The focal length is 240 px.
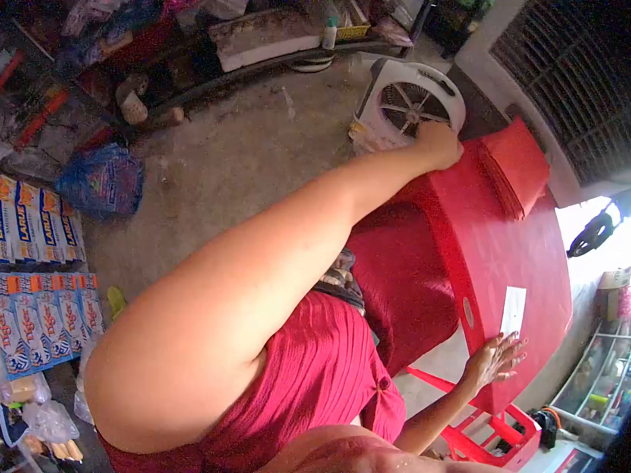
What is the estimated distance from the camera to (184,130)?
2.958 feet

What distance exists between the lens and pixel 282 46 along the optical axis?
82.3 centimetres

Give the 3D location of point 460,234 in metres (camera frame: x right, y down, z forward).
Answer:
(0.265, -0.005, 0.387)

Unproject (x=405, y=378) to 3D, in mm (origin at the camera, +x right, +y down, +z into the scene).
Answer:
(402, 611, 876)

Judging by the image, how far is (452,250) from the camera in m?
0.412

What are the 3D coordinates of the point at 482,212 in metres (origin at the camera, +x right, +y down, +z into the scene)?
(0.323, -0.047, 0.387)

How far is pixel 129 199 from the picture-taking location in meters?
0.768

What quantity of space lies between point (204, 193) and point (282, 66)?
674 millimetres

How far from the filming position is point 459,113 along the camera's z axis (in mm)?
560

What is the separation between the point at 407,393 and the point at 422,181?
99.2cm

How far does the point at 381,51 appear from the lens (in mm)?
886

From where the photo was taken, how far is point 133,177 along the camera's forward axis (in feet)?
2.564

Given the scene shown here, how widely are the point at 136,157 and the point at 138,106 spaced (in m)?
0.231

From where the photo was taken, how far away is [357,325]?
215 mm

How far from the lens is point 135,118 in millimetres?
736
